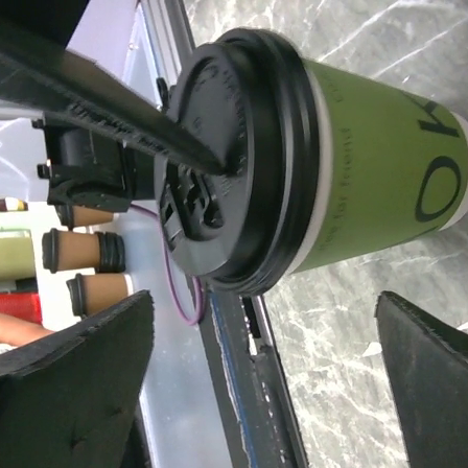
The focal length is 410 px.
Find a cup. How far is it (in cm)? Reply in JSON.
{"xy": [348, 166], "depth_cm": 12.4}
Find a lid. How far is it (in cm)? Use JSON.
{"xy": [234, 225], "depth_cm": 12.0}
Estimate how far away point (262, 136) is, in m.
0.111
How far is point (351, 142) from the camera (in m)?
0.125
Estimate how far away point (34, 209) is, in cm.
235.8
